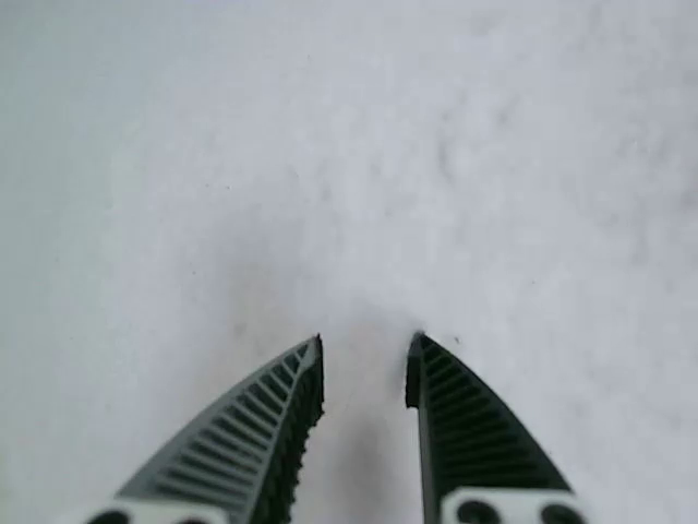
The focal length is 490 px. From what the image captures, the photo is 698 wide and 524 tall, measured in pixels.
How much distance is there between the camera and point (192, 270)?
0.598 feet

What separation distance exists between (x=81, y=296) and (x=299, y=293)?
0.10 metres

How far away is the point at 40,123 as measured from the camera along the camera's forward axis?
0.746 ft

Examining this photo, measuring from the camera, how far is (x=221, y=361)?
0.558 ft

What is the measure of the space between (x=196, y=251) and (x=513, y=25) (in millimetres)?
134

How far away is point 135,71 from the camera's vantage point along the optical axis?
0.21 metres

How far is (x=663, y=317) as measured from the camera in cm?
13.0

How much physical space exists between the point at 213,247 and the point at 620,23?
15.1 centimetres

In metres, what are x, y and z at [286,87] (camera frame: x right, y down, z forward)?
(-0.019, -0.063, 0.186)

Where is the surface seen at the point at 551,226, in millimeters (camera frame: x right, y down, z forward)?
(62, -8, 145)

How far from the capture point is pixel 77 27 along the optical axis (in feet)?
0.77

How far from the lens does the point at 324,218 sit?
6.65 inches

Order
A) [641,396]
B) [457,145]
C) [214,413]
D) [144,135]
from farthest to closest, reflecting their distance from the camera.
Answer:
[144,135] > [457,145] > [641,396] > [214,413]

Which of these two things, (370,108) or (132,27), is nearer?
(370,108)

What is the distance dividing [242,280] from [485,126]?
96 millimetres

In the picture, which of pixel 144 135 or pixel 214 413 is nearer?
pixel 214 413

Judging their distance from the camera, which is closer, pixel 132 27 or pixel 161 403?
pixel 161 403

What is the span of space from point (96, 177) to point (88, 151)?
0.046ft

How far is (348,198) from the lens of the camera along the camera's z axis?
0.17 meters

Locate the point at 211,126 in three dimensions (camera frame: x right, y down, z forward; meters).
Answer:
(-0.049, -0.051, 0.194)

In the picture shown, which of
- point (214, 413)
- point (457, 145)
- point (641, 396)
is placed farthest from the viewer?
point (457, 145)

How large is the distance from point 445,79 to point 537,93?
0.03m

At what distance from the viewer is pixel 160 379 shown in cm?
17.7
